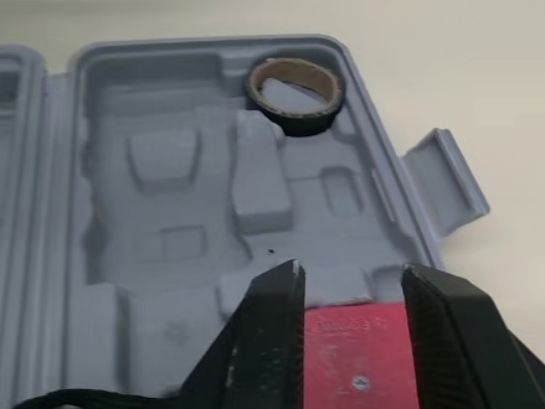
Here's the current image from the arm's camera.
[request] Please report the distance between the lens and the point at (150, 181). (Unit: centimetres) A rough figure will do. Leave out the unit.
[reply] 19
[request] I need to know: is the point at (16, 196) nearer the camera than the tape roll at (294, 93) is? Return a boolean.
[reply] true
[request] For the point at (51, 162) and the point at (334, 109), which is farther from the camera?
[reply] point at (334, 109)
